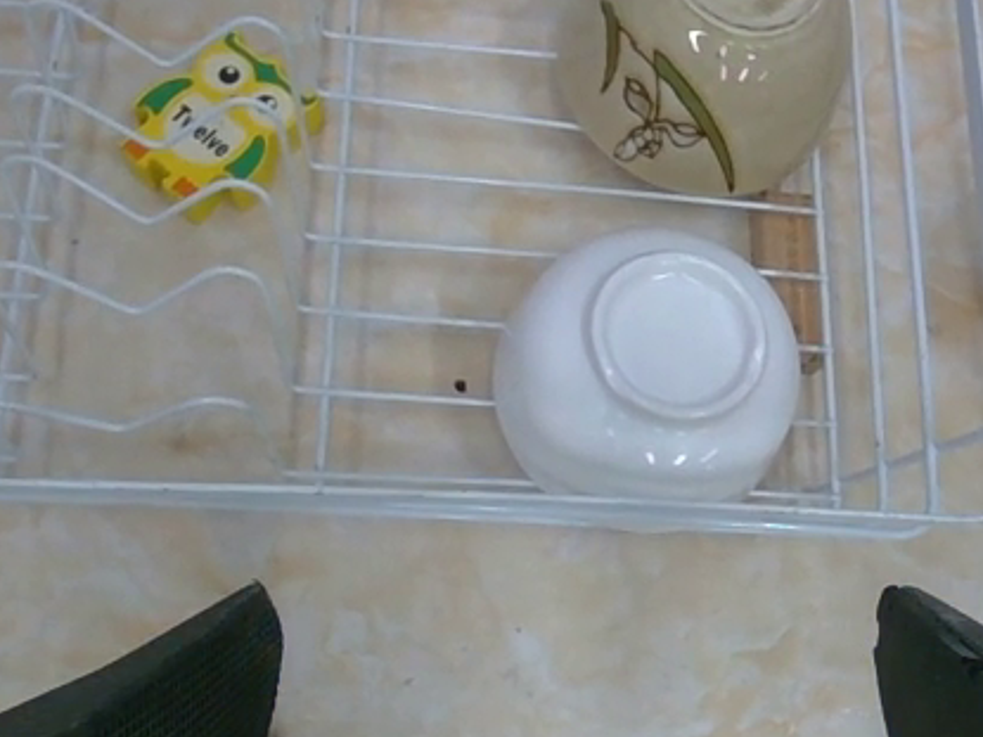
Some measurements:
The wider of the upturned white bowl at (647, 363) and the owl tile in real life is the upturned white bowl.
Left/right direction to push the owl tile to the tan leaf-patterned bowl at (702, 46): right.
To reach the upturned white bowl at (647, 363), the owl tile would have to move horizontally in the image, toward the right.
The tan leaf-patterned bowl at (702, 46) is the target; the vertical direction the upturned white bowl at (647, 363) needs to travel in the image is up.
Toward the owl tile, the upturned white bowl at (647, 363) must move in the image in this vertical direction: up.
